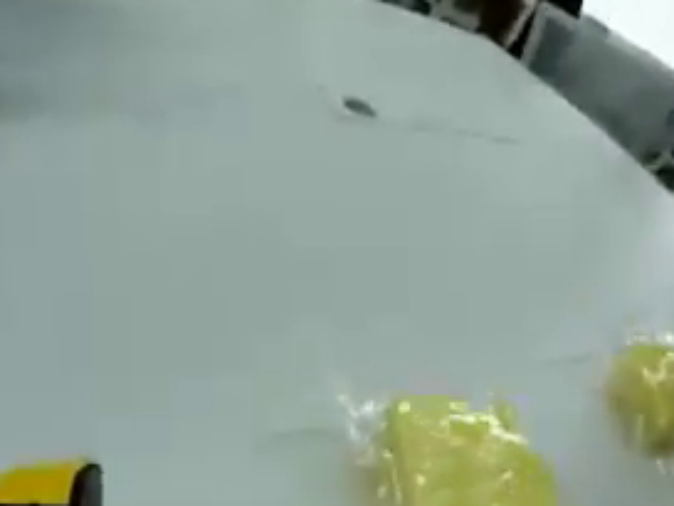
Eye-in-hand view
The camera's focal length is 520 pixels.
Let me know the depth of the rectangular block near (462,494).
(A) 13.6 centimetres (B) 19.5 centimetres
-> B
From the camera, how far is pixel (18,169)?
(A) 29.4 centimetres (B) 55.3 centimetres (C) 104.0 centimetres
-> A
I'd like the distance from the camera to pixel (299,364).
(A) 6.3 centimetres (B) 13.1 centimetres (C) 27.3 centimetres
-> C
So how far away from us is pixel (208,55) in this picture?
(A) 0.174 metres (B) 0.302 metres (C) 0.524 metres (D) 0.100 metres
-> C
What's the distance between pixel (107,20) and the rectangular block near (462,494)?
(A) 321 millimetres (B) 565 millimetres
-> B
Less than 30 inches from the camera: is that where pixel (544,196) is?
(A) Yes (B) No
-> A
